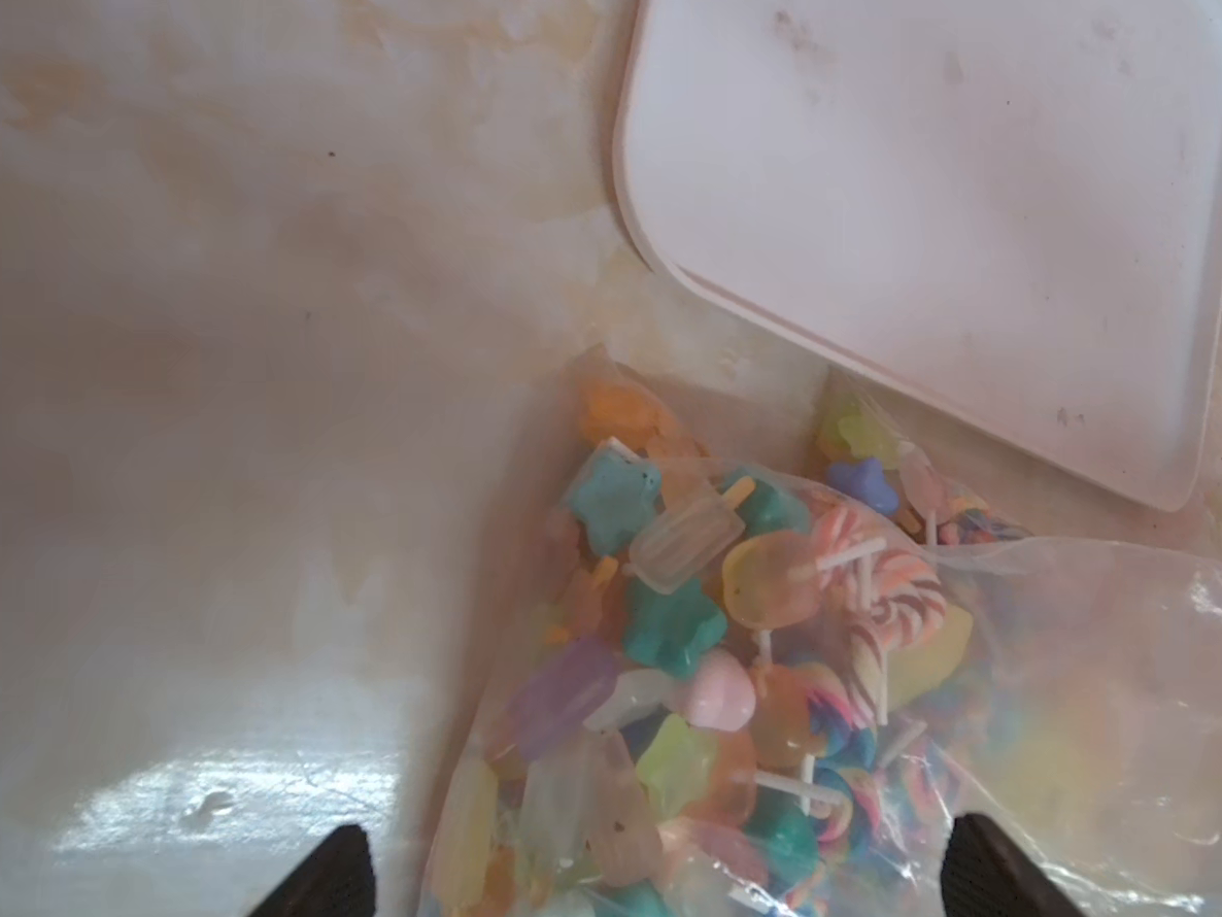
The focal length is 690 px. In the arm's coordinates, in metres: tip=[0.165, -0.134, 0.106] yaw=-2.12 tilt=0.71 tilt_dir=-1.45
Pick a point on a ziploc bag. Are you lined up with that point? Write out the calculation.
Ziploc bag: at (657, 829)
Spot straight below the gripper: (443, 662)
Offset right in the picture ≈ 0.030 m
Offset up in the picture ≈ -0.025 m
Picture right, in the arm's axes = (cos(yaw), sin(yaw)) = (cos(-2.12), sin(-2.12)) = (-0.522, -0.853)
Picture up, in the arm's axes = (-sin(yaw), cos(yaw)) = (0.853, -0.522)
Move = offset right × picture right + offset up × picture up = 0.030 × (-0.522, -0.853) + (-0.025) × (0.853, -0.522) = (-0.037, -0.013) m
New position = tip + move = (0.165, -0.134) + (-0.037, -0.013) = (0.128, -0.147) m
Distance to move = √((-0.037)² + (-0.013)²) = 0.039 m
Lined up (within 0.02 m)? 0.039 ≥ 0.02, so no
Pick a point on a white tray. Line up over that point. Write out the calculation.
White tray: at (940, 100)
Spot straight below the gripper: (443, 662)
Offset right in the picture ≈ 0.185 m
Offset up in the picture ≈ 0.167 m
Picture right, in the arm's axes = (cos(yaw), sin(yaw)) = (cos(-2.12), sin(-2.12)) = (-0.522, -0.853)
Picture up, in the arm's axes = (-sin(yaw), cos(yaw)) = (0.853, -0.522)
Move = offset right × picture right + offset up × picture up = 0.185 × (-0.522, -0.853) + 0.167 × (0.853, -0.522) = (0.046, -0.245) m
New position = tip + move = (0.165, -0.134) + (0.046, -0.245) = (0.211, -0.379) m
Distance to move = √(0.046² + (-0.245)²) = 0.249 m
Lined up before the move (within 0.02 m)? 0.249 ≥ 0.02, so no
